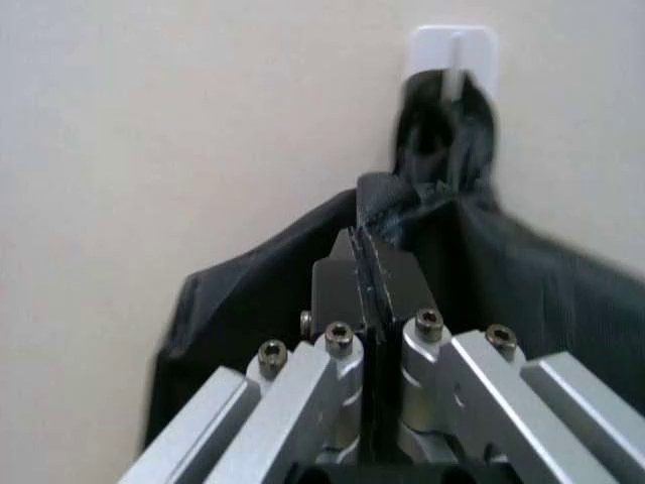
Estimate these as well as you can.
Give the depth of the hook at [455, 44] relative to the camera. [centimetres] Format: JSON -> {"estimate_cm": 20}
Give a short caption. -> Gripper at a black fabric item hanging on a wall hook.
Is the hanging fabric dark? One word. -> Yes
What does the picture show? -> A metal gripper with dark fingertips is closed in front of a black fabric item hanging from a white hook on a pale wall.
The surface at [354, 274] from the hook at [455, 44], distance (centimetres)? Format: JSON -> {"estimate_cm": 15}
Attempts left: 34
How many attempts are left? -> 34 attempts
